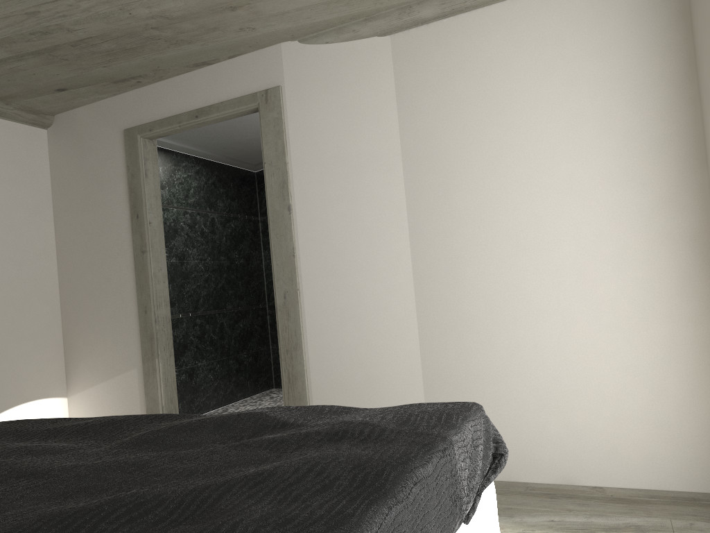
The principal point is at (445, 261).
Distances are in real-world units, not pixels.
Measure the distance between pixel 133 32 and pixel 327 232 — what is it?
1613 millimetres

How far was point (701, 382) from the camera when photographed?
2.99 m

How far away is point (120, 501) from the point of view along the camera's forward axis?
1.15 metres

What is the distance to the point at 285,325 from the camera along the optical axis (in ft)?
12.8

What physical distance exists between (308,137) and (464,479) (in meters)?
2.83

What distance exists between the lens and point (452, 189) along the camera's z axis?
3.55 metres

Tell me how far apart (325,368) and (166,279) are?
1.63 meters

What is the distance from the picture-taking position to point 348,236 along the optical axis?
149 inches

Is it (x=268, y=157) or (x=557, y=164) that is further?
(x=268, y=157)

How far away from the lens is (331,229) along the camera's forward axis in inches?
150

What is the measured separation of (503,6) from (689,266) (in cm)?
175

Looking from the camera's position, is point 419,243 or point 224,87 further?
point 224,87

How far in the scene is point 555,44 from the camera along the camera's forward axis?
129 inches

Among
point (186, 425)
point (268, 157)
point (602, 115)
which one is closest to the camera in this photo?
point (186, 425)

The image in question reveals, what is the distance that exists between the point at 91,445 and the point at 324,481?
1.02m

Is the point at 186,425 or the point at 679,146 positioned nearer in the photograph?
the point at 186,425

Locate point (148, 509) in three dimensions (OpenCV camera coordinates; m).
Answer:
(-0.55, 0.46, 1.13)

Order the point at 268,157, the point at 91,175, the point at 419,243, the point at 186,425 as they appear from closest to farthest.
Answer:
the point at 186,425, the point at 419,243, the point at 268,157, the point at 91,175

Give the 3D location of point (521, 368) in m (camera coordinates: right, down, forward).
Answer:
(0.42, 0.59, 3.38)

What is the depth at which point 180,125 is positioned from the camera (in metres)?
4.29

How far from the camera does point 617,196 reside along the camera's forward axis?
3.15 meters

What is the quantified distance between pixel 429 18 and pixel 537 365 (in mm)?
2099

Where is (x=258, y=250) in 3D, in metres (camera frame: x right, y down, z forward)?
(-2.40, -0.14, 7.74)
